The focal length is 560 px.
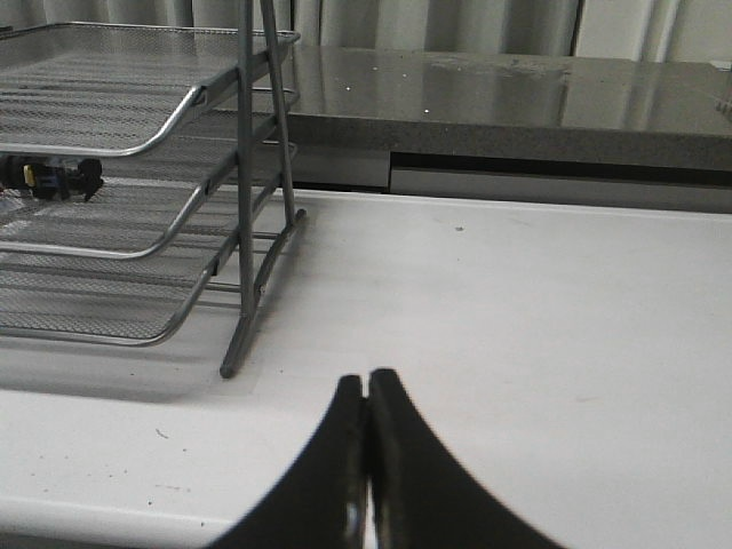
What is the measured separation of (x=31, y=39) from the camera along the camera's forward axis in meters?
0.54

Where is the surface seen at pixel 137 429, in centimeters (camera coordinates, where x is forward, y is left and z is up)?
(34.8, 13.8, -10.3)

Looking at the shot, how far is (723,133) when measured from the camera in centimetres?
63.6

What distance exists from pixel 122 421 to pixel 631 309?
0.41 meters

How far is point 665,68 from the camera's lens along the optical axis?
1069 millimetres

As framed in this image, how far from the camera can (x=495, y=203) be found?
0.69 metres

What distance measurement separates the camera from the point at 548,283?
521 mm

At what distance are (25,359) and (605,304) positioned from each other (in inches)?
18.05

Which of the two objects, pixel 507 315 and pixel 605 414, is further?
pixel 507 315

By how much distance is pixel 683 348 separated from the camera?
1.437ft

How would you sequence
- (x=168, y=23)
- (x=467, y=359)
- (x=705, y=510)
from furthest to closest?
(x=168, y=23) → (x=467, y=359) → (x=705, y=510)

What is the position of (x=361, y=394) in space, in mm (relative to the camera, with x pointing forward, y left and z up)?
(103, 0, -24)

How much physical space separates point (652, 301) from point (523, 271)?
0.11 meters

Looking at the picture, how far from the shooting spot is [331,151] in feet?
2.23

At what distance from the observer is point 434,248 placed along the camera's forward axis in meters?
0.58

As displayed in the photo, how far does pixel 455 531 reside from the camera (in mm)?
62

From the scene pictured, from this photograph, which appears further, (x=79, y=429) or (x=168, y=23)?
(x=168, y=23)

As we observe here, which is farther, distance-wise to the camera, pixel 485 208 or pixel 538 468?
pixel 485 208

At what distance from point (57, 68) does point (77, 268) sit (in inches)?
7.98

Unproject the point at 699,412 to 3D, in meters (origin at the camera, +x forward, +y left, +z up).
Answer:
(0.375, -0.222, -0.100)

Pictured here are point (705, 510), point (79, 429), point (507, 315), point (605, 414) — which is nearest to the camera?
point (705, 510)

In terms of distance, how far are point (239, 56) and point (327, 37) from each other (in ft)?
2.99

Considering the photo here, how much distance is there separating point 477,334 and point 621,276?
18.3 cm
